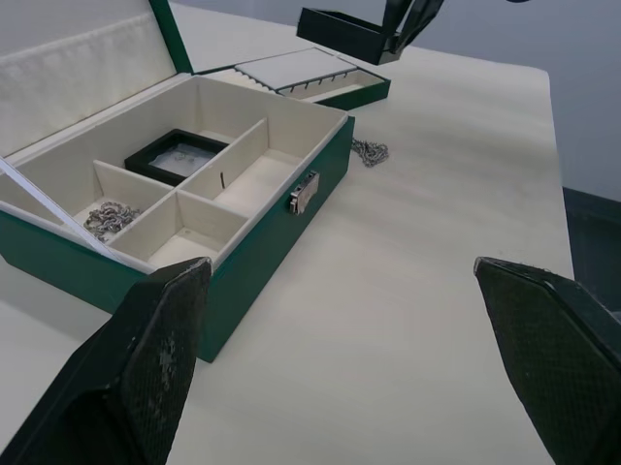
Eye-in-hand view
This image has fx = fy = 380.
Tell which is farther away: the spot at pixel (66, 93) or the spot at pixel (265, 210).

The spot at pixel (66, 93)

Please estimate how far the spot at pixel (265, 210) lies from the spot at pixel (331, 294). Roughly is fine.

77 millimeters

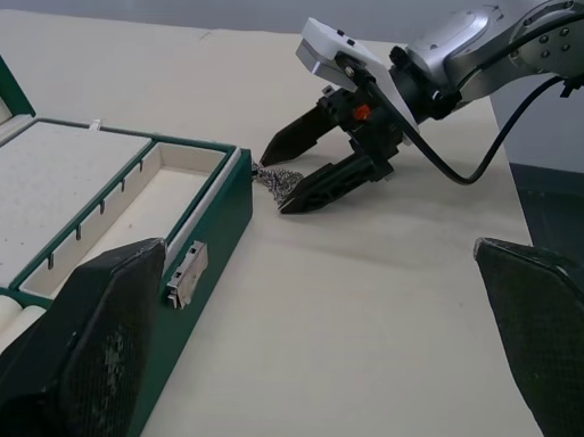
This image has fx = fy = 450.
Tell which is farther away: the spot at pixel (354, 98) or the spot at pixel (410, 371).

The spot at pixel (354, 98)

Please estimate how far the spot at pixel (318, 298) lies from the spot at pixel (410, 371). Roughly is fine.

67 millimeters

